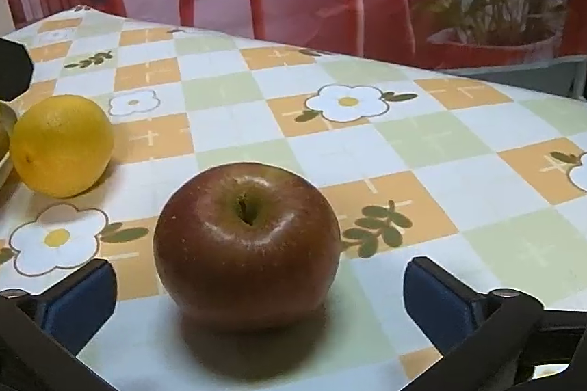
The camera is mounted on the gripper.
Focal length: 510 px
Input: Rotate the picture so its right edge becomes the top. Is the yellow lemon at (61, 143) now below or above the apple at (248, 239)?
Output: below
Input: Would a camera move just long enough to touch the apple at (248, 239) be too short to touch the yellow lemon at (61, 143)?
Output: yes
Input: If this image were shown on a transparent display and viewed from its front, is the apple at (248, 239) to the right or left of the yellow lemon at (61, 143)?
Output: right
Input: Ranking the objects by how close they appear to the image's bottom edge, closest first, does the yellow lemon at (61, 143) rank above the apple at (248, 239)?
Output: no
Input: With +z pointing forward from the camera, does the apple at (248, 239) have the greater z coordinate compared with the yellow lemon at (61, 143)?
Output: no
